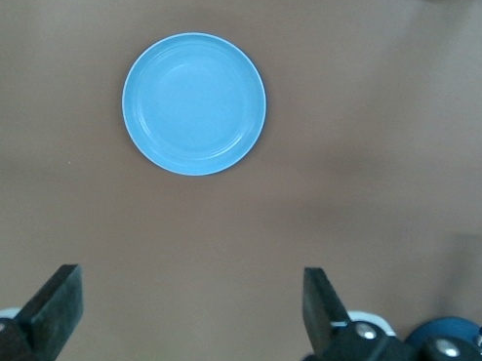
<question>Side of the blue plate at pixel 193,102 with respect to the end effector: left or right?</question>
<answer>Left</answer>
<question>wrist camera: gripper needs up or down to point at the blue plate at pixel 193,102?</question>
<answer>Up</answer>
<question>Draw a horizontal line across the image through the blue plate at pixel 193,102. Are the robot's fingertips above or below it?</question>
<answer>Below</answer>
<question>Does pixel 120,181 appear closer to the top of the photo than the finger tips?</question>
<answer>Yes</answer>
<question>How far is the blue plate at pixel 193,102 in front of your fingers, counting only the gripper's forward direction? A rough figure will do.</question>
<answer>Around 39 cm</answer>
